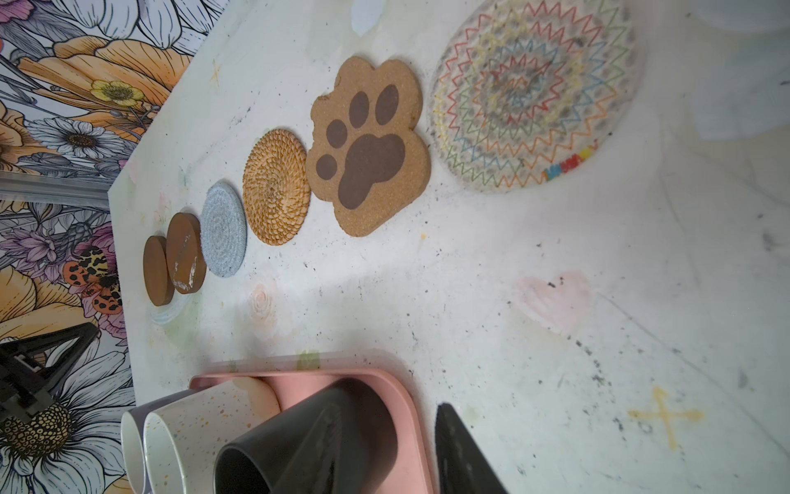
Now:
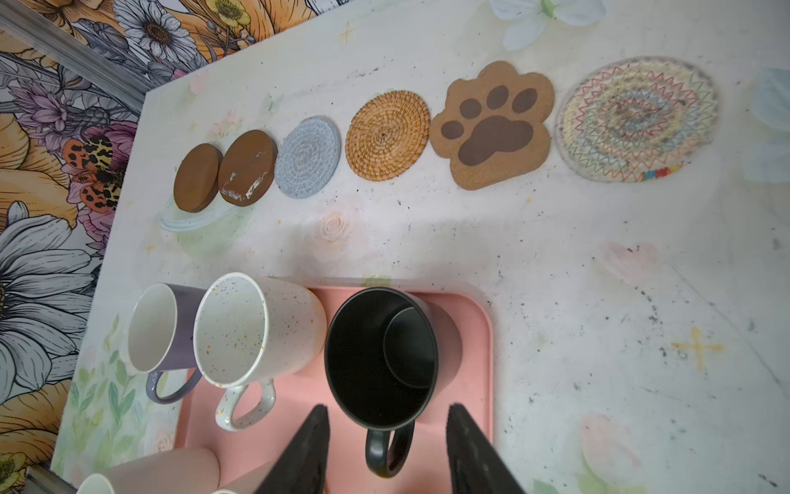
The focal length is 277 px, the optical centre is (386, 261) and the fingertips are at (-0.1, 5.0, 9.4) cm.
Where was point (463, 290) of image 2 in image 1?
[383, 359]
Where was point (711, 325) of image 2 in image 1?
[679, 383]
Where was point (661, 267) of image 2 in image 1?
[596, 303]
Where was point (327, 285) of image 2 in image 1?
[266, 372]
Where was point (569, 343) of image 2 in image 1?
[502, 416]
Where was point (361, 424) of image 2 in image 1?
out of view
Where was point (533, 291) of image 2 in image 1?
[451, 354]
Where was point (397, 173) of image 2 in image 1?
[293, 232]
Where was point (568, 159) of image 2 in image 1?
[450, 172]
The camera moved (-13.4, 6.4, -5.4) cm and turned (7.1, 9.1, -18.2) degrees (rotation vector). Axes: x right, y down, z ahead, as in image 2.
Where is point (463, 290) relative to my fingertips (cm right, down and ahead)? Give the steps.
Same point in image 1: (383, 359)
Lens distortion: small
Corrected for the turn = (383, 359) rotated by (-7.1, -9.1, 18.2) degrees = (299, 388)
Parallax in x = 299 - 463 = -164 px
Pixels from centre = 299 - 386 = -87 px
Depth = (focal length · move right - pixels from centre · move ahead) / parallax = (277 · (-13.4) - (-87) · (-5.4)) / (-164) = (-3711.8 - 469.8) / (-164) = -4181.6 / (-164) = 25.5 cm
Right of the camera ≈ 7.1 cm
Down from the camera ≈ 2.5 cm
Offset = (right, down, depth) - fingertips = (7.1, 2.5, 25.5) - (-0.1, 5.0, 9.4) = (7.2, -2.5, 16.1) cm
Between the fingers? no
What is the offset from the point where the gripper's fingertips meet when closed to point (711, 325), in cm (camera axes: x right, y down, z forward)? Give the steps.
Same point in image 1: (679, 383)
Lens distortion: small
Corrected for the turn = (679, 383) rotated by (-7.1, -9.1, 18.2) degrees = (565, 483)
Parallax in y = 483 - 325 = 158 px
Pixels from centre = 483 - 261 = 222 px
Depth = (focal length · move down - pixels from centre · move ahead) / parallax = (277 · 6.4 - 222 · (-5.4)) / 158 = (1772.8 - (-1198.8)) / 158 = 2971.6 / 158 = 18.8 cm
Right of the camera ≈ 22.1 cm
Down from the camera ≈ 4.0 cm
Offset = (right, down, depth) - fingertips = (22.1, 4.0, 18.8) - (-0.1, 5.0, 9.4) = (22.2, -1.0, 9.4) cm
Between the fingers? no
